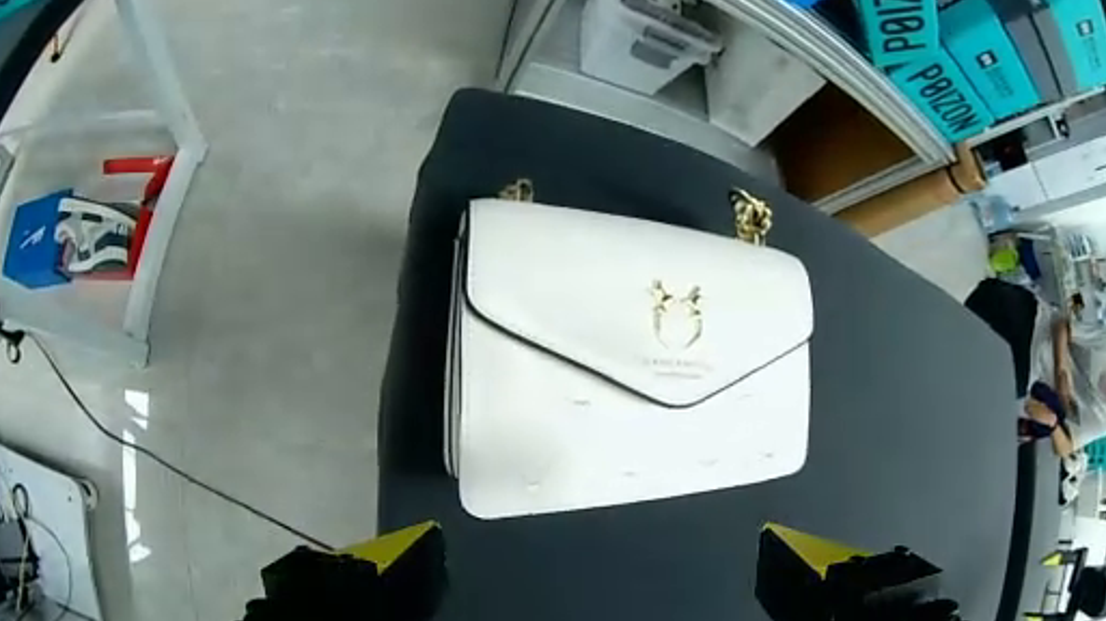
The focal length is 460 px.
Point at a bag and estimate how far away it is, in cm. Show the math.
Location: (628, 352)
Edge pixels: (624, 503), (632, 218)
Span in the image = sqrt((632 - 624)^2 + (503 - 218)^2) = 285 px
Actual span: about 13.0 cm
Distance from the camera = focal length * actual span / span in the image = 460 * 13.0 / 285 = 21.0 cm
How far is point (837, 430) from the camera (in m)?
0.365
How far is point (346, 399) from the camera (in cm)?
79.9
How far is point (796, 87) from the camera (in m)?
1.007
